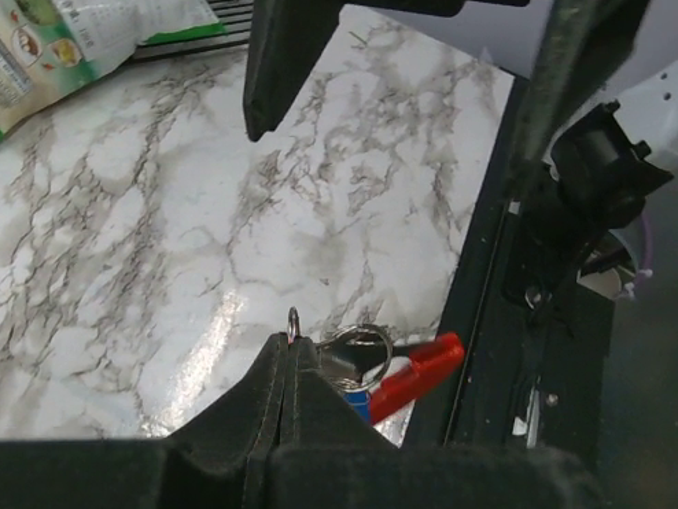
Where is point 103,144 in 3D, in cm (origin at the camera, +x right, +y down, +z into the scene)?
(-21.9, -10.2, 49.2)

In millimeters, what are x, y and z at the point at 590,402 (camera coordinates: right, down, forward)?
(223, 132, 478)

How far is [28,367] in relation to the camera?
370mm

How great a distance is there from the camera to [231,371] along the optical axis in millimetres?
410

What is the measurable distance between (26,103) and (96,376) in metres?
0.249

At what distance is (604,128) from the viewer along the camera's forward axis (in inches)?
18.14

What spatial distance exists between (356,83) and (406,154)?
113 mm

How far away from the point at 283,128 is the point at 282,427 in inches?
19.99

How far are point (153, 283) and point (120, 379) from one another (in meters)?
0.084

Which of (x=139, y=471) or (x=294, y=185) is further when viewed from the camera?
(x=294, y=185)

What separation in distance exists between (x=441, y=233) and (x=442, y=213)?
0.027 meters

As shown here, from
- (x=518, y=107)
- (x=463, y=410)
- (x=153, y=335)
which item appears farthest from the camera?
(x=518, y=107)

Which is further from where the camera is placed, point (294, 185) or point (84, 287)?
point (294, 185)

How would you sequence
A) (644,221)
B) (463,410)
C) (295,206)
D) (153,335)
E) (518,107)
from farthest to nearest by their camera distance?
(518,107) → (644,221) → (295,206) → (463,410) → (153,335)

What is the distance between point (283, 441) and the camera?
0.077 meters

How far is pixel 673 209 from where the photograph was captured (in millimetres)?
655

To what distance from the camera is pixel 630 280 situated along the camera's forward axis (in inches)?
22.46

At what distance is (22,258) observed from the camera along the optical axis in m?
0.413

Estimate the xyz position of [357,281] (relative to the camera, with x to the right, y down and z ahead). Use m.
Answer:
(0.016, 0.025, 0.485)

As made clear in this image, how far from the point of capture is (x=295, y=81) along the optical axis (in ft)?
0.499

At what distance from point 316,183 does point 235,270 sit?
0.132 metres

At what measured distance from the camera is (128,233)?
450mm

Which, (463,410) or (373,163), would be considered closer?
(463,410)
